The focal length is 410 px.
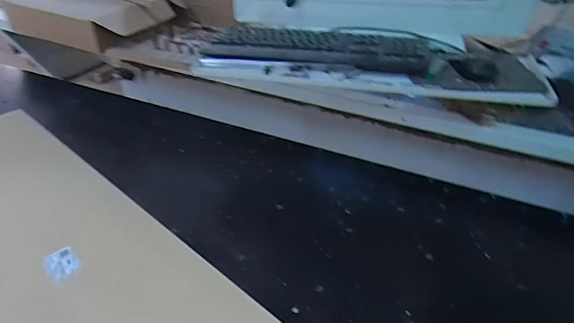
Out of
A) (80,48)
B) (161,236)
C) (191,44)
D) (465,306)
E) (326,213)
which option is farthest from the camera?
(80,48)

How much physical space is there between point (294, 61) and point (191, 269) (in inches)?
16.87

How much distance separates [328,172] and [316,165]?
1.32 inches

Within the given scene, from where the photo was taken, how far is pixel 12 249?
0.636 metres

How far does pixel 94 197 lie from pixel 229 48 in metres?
0.388

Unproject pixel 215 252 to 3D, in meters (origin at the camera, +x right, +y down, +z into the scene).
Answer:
(-0.120, 0.153, 0.687)

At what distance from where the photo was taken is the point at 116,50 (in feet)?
3.330

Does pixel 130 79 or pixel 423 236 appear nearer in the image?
pixel 423 236

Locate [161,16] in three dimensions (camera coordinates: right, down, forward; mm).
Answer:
(-343, -395, 1115)

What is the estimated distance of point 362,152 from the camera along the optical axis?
1252 millimetres

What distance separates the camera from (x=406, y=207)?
2.596 ft

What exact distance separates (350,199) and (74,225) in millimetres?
505

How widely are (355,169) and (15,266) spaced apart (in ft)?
2.102

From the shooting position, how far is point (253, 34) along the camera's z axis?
88.8 cm

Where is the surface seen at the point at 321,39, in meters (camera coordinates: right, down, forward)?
(0.071, -0.253, 0.848)

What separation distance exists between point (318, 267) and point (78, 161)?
1.641 ft

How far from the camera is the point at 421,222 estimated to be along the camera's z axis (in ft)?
2.487

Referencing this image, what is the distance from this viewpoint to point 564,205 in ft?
3.548

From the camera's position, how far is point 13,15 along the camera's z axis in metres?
1.117

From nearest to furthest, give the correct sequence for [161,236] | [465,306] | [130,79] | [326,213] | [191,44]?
[465,306] < [161,236] < [326,213] < [191,44] < [130,79]

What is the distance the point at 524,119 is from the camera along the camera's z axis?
0.817 metres

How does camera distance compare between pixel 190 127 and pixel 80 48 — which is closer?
pixel 190 127

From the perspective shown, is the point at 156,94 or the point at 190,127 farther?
the point at 156,94
